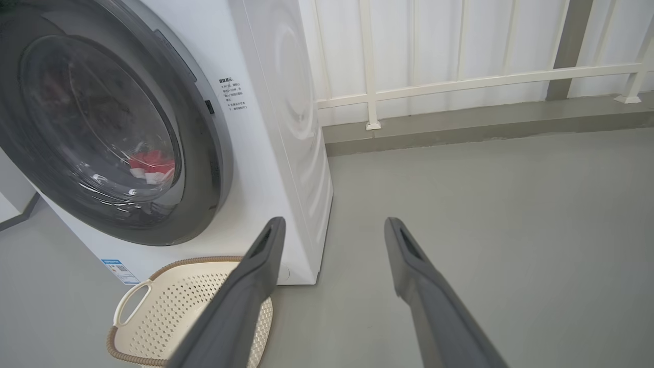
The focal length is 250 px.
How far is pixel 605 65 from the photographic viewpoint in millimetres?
970

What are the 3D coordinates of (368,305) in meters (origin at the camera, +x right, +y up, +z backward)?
(0.093, -0.271, -0.558)

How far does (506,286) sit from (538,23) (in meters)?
1.085

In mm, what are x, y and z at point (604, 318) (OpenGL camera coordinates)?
(517, -250, -436)

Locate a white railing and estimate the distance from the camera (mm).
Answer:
[460, 81], 1111 mm

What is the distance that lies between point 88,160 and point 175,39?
1.236 feet

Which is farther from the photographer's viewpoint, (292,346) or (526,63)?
(526,63)

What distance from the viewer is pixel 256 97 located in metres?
0.375

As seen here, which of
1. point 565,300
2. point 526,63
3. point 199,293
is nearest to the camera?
point 565,300

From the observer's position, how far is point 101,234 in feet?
1.958

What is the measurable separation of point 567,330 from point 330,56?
3.894ft

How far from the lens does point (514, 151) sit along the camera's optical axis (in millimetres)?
964

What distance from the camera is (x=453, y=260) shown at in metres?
0.615

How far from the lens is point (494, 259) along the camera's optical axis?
0.594 m

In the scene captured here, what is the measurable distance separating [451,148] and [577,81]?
699 mm

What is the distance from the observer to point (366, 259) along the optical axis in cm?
66.7

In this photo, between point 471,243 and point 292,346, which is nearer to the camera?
point 292,346

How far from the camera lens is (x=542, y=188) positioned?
2.501ft
